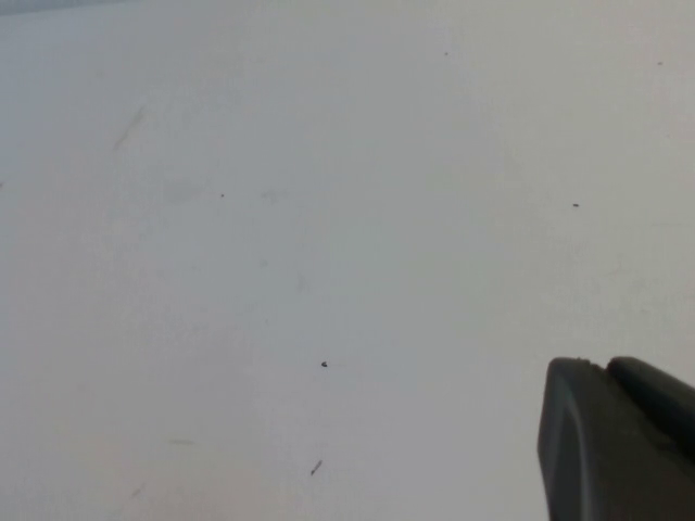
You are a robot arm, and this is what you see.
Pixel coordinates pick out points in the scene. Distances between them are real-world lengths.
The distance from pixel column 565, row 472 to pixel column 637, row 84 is 448 mm.
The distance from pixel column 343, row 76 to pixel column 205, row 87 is 108 mm.
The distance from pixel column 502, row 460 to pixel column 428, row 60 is 345 mm.
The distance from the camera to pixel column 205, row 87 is 515 mm.
